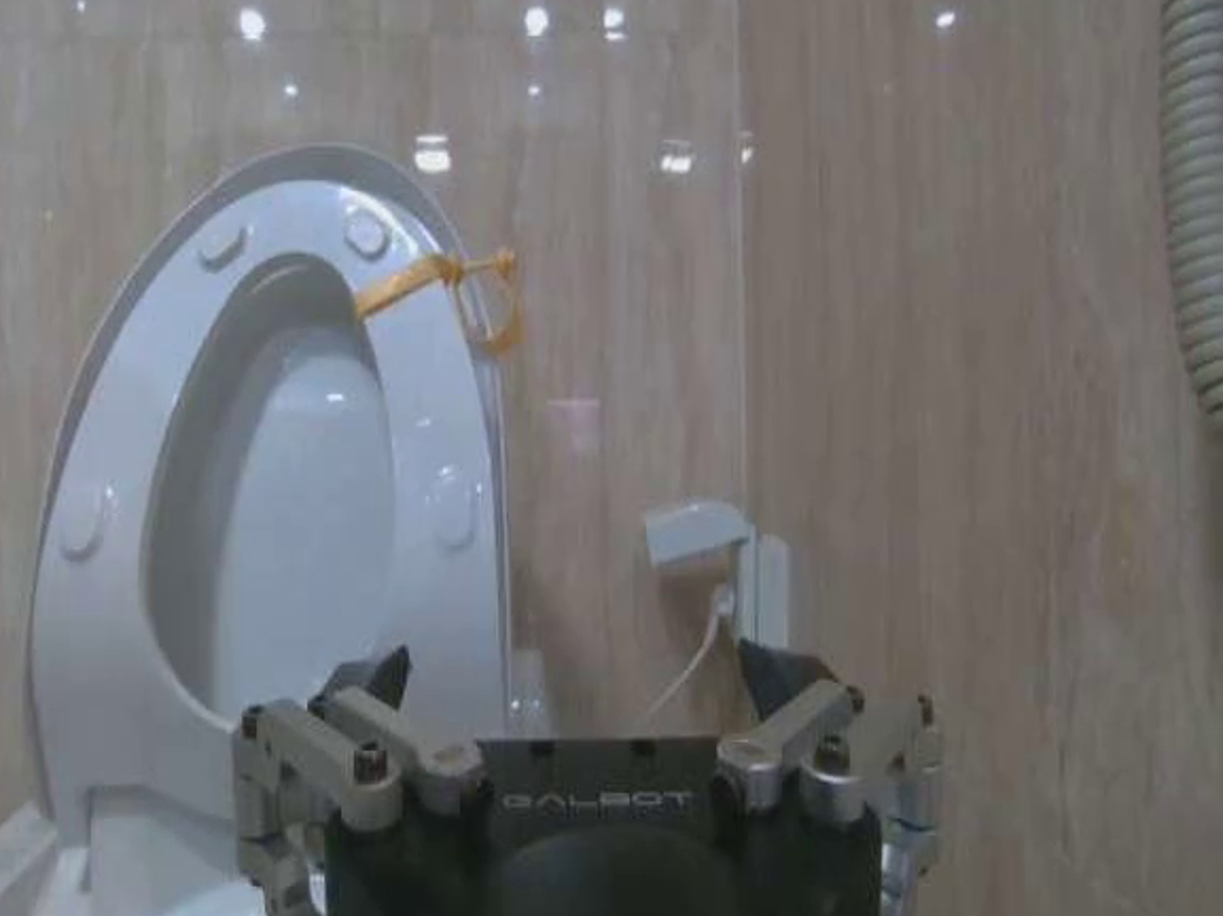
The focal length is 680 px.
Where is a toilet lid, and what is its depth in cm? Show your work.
Location: (274, 482)
Endpoints: (48, 499), (501, 478)
Size in the image = √((501 − 48)² + (499 − 478)²) = 453 px
Physical size ≈ 36.5 cm
Distance from the camera = focal length × physical size / size in the image = 680 × 36.5 / 453 = 54.8 cm
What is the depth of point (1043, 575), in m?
0.35
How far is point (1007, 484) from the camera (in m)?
0.38
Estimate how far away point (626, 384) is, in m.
0.88
